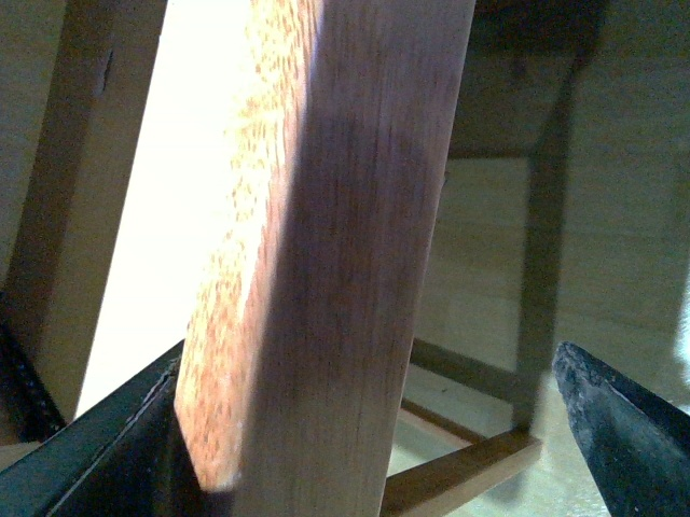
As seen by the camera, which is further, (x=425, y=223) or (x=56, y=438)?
(x=425, y=223)

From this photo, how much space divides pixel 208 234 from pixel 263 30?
34mm

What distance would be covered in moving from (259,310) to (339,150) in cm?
2.9

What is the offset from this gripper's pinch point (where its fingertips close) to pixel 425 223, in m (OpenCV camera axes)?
(0.007, -0.030, -0.015)

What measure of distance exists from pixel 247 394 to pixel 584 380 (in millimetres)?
71

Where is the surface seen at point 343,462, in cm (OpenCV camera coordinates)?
(0.0, 3.8, 8.2)

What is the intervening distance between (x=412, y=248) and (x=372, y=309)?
15 mm

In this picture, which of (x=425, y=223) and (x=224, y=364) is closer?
(x=224, y=364)

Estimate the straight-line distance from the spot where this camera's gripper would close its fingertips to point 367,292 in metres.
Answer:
0.03

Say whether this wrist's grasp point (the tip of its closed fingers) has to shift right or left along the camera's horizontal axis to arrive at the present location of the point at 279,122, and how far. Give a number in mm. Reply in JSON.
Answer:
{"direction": "left", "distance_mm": 19}

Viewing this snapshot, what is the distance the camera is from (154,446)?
0.240 feet

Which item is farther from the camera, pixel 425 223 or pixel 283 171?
pixel 425 223

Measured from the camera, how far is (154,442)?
0.239ft

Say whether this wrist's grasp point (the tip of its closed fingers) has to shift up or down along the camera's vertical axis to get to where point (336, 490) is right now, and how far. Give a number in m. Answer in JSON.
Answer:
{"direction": "down", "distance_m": 0.022}

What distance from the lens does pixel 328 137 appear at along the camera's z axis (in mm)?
69

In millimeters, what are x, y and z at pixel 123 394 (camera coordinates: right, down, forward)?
(-38, 22, 73)

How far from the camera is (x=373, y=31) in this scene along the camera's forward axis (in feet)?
0.23

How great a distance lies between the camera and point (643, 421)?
0.07 m

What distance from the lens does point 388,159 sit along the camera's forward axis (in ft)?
0.26

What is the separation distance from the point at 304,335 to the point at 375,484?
1.65 inches

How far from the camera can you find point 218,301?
68mm

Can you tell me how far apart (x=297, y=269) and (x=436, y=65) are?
0.161 feet

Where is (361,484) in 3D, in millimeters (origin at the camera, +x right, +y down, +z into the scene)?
(3, 45, 87)

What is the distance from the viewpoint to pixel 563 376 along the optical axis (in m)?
0.10

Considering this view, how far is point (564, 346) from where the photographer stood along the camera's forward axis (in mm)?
98
